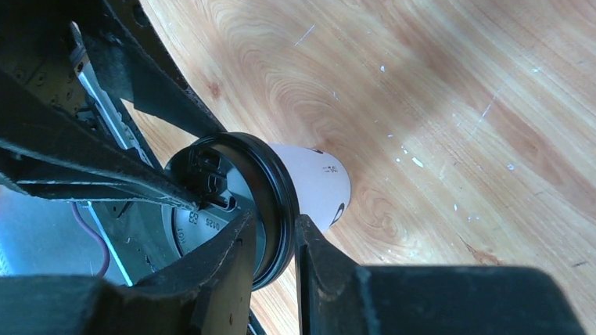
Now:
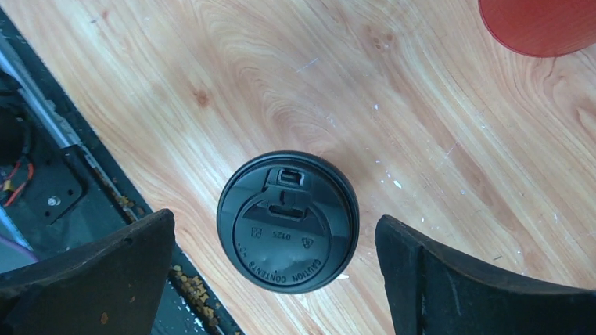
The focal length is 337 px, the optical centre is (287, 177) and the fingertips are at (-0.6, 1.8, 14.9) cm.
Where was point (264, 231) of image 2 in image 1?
[200, 217]
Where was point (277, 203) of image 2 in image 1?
[206, 189]
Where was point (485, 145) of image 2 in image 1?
[540, 97]
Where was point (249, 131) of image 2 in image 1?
[256, 117]
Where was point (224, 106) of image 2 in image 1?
[233, 95]
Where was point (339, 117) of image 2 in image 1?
[342, 88]
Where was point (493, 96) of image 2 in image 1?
[548, 22]
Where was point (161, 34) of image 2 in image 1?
[181, 35]
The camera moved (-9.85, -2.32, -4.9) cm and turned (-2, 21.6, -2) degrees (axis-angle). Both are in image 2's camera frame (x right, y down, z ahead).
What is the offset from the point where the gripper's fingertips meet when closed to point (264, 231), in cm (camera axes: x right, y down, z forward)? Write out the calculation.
In image 1: (200, 217)
Lens distortion: small
With the camera's turn undone = (200, 217) rotated by (2, -21.6, 2) degrees = (41, 206)
Disparity in x = 41 - 264 = -223 px
Pixels from centre = 41 - 287 = -246 px
Depth = (focal length × move right - pixels from centre × move ahead) / disparity = (337 × (-9.85) - (-246) × (-4.9)) / (-223) = (-3319.45 - 1205.4) / (-223) = -4524.85 / (-223) = 20.3 cm
Right of the camera = (x - centre x) × depth / focal length = (264 - 287) × 20.3 / 337 = -1.4 cm
Down from the camera = (y - centre y) × depth / focal length = (231 - 177) × 20.3 / 337 = 3.3 cm
From the fingertips = (right, down, depth) - fingertips = (-1.4, 3.3, 20.3) - (-0.6, 1.8, 14.9) = (-0.8, 1.5, 5.4) cm
If I closed now, would that point be between the fingertips? no
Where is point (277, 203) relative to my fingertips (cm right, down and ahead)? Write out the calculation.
In image 1: (206, 189)
Lens distortion: small
With the camera's turn undone = (206, 189) rotated by (2, -21.6, 2) degrees = (50, 172)
Disparity in x = 50 - 277 = -227 px
Pixels from centre = 50 - 287 = -237 px
Depth = (focal length × move right - pixels from centre × move ahead) / disparity = (337 × (-9.85) - (-237) × (-4.9)) / (-227) = (-3319.45 - 1161.3) / (-227) = -4480.75 / (-227) = 19.7 cm
Right of the camera = (x - centre x) × depth / focal length = (277 - 287) × 19.7 / 337 = -0.6 cm
Down from the camera = (y - centre y) × depth / focal length = (203 - 177) × 19.7 / 337 = 1.5 cm
From the fingertips = (right, down, depth) - fingertips = (-0.6, 1.5, 19.7) - (-0.6, 1.8, 14.9) = (0.0, -0.3, 4.8) cm
If I closed now, would that point be between the fingertips? no
